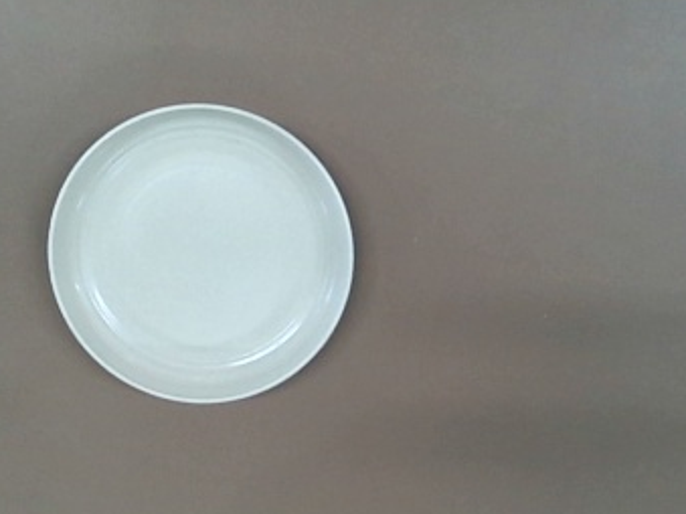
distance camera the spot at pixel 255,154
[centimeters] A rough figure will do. 51 cm.
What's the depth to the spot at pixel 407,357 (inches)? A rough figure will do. 22 in.
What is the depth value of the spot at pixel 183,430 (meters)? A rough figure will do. 0.55 m.
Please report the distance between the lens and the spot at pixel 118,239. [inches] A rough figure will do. 20 in.
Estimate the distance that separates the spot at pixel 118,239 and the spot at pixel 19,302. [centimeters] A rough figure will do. 8 cm.
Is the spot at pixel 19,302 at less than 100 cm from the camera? Yes.
